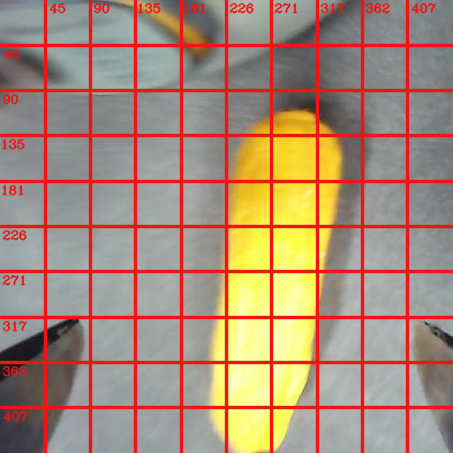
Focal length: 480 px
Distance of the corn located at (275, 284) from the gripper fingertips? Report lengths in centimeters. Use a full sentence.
Right now, the corn located at (275, 284) is 4cm from the gripper tips.
